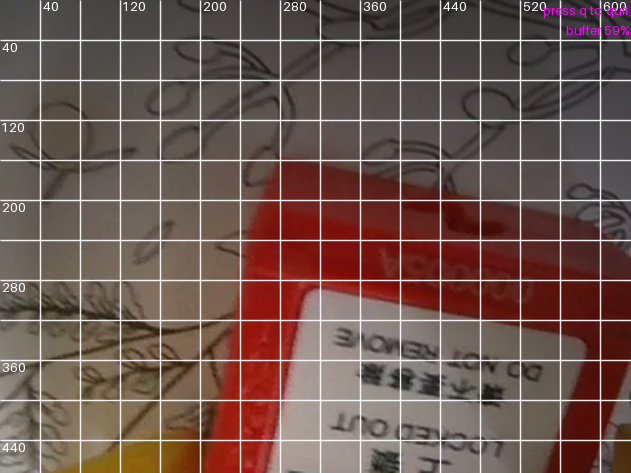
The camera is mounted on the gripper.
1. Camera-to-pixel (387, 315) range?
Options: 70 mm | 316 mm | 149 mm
70 mm
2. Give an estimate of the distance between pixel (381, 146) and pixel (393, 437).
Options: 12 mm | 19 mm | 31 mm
31 mm
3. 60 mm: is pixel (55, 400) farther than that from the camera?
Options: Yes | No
Yes
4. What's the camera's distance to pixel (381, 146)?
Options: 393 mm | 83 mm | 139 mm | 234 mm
83 mm
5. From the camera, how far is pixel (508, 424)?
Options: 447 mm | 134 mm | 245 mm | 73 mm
73 mm
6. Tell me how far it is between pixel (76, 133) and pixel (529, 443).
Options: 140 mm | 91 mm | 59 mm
59 mm
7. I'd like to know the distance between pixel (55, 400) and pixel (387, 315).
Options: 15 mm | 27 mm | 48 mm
48 mm
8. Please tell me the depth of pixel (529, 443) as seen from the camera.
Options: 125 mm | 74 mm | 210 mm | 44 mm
74 mm
